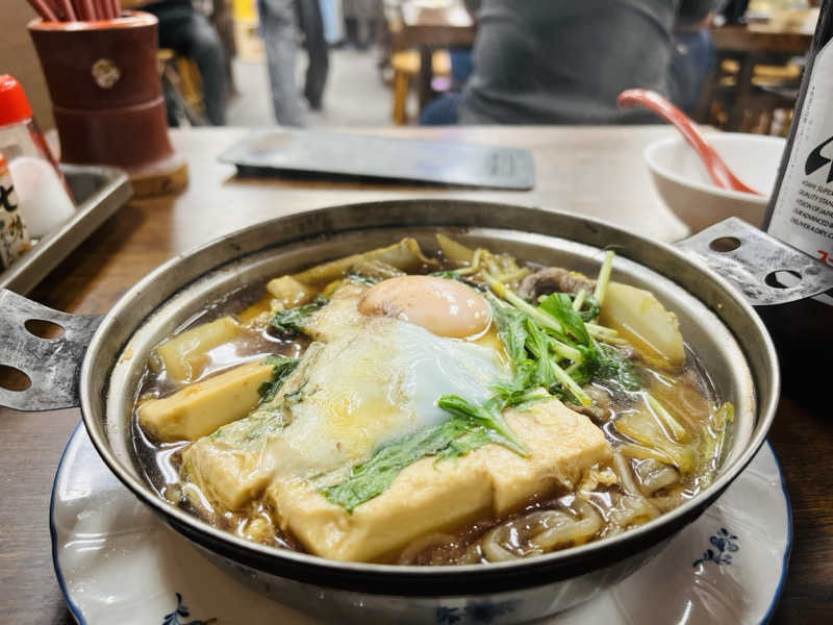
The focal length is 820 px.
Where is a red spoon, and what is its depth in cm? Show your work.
Position in the image: (687, 132)
Edge pixels: (629, 89), (762, 194)
Size in the image = sqrt((762 - 629)**2 + (194 - 89)**2) = 169 px
Physical size ~ 9.3 cm
Distance = focal length * physical size / size in the image = 820 * 9.3 / 169 = 45.1 cm
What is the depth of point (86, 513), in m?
0.267
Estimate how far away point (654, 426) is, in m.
0.288
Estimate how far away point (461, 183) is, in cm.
51.5
